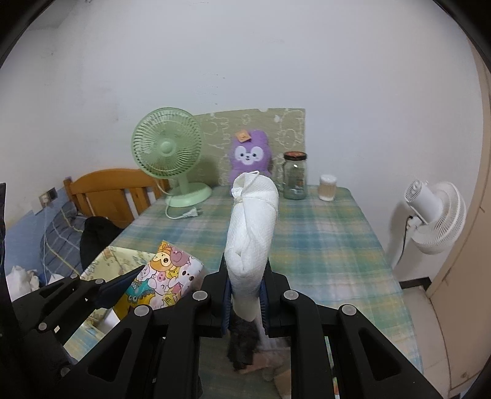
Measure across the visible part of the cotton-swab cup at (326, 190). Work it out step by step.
Actual size ~ 8.4 cm
Endpoints: (325, 201), (328, 174)
Apparent size = sqrt((328 - 325)**2 + (201 - 174)**2) = 27 px
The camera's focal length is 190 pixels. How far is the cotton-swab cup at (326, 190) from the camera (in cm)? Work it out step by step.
Depth = focal length * actual size / apparent size = 190 * 8.4 / 27 = 59.1 cm
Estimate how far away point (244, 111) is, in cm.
58.8
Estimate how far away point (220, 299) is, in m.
0.08
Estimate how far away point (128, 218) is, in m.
0.92
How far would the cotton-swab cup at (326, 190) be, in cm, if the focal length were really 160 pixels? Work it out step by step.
Depth = focal length * actual size / apparent size = 160 * 8.4 / 27 = 49.8 cm
